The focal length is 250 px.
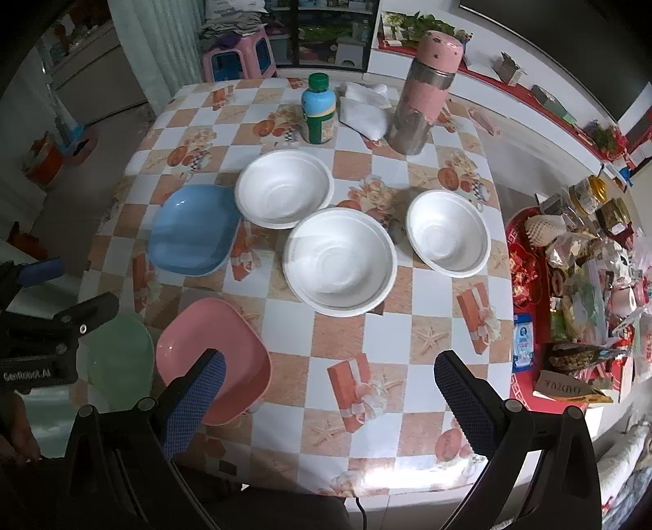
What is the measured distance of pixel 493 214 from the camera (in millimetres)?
356

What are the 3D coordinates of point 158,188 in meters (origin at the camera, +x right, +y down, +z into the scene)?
(-0.298, -0.157, 0.345)

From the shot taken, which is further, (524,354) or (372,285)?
(524,354)

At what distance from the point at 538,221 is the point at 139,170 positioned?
0.96m

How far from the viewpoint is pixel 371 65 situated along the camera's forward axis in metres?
1.12

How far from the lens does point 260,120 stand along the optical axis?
1.301ft

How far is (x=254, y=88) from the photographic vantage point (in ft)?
1.40

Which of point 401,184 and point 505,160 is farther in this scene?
point 505,160

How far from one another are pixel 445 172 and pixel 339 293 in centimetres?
28.9

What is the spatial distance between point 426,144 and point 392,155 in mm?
88

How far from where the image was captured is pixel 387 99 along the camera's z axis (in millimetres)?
427

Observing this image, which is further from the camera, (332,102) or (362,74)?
(362,74)

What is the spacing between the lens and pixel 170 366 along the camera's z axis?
0.26 metres

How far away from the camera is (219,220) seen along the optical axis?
33.2cm

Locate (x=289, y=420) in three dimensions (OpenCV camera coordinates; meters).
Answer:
(-0.047, 0.172, 0.269)

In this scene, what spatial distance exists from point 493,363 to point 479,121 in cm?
165.7

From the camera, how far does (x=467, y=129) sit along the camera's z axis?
16.43 inches

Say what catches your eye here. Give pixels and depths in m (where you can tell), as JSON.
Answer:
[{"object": "pink plate", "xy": [234, 346], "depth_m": 0.289}, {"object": "pink stool", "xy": [240, 57]}, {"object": "white cloth", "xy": [364, 108], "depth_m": 0.365}]
